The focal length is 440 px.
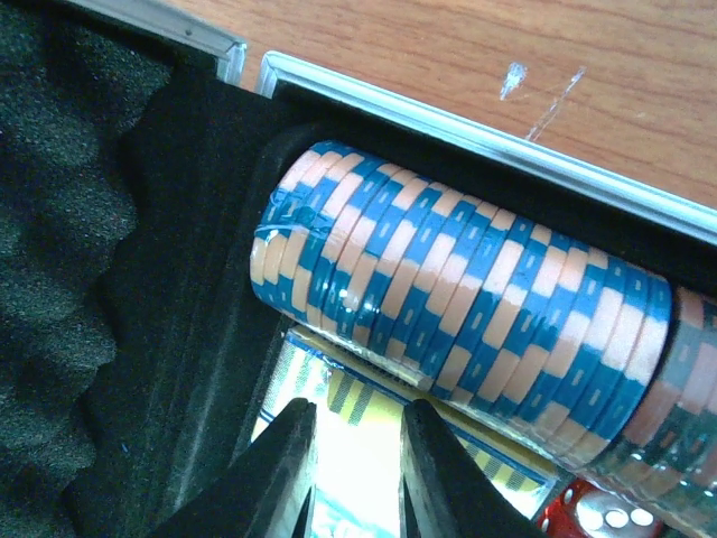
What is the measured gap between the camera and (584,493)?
3.75 inches

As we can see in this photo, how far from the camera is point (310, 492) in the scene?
0.10 m

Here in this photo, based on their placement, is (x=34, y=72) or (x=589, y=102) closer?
(x=34, y=72)

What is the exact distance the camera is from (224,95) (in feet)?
0.28

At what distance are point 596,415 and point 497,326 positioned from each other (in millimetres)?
20

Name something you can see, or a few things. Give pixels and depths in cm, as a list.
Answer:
- chips [447,307]: 7.2 cm

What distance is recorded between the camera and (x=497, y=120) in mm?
104

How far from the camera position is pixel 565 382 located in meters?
0.07

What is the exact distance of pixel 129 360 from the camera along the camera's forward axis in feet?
0.35

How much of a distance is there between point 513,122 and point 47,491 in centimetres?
15.2

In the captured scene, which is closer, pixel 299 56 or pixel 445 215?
pixel 445 215

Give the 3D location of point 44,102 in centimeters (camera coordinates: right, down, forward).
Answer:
(-5.2, -2.7, 7.2)

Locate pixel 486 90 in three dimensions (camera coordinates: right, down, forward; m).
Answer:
(0.031, -0.042, 0.104)

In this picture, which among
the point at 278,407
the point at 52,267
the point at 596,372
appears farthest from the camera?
the point at 278,407

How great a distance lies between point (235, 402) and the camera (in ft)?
0.35

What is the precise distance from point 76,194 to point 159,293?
2.7 cm

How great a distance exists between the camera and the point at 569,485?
99mm
